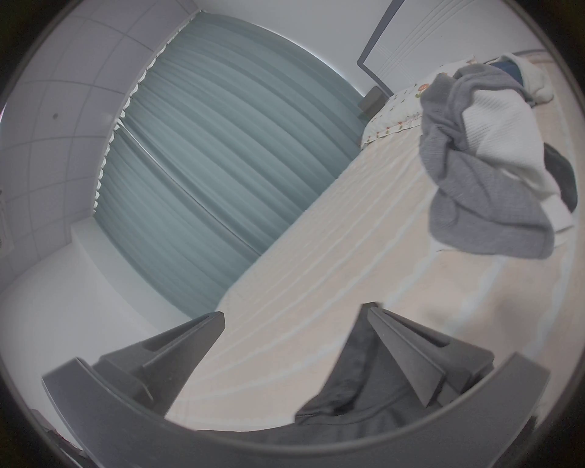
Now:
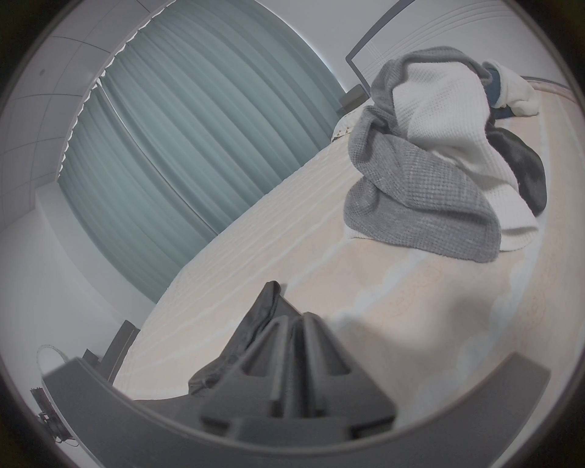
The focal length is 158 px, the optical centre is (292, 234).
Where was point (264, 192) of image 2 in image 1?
[301, 208]
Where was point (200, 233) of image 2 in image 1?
[242, 255]
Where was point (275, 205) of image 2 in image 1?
[325, 221]
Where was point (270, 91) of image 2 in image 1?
[291, 108]
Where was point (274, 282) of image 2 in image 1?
[373, 304]
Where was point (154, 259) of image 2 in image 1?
[199, 283]
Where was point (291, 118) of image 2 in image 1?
[316, 131]
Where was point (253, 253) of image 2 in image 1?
[322, 274]
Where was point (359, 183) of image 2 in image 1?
[437, 198]
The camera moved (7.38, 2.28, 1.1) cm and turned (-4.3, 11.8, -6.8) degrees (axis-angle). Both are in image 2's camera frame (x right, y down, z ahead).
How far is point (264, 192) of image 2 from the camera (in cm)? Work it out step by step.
In image 1: (301, 208)
Lens distortion: small
Corrected for the turn = (301, 208) rotated by (4.3, -11.8, 6.8) degrees = (272, 195)
Shift in x = 272 - 264 = 8 px, too small to triangulate
Estimated depth ≈ 128.9 cm
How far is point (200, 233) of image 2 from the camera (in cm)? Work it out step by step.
In image 1: (242, 255)
Lens distortion: too large to triangulate
Estimated depth ≈ 137.1 cm
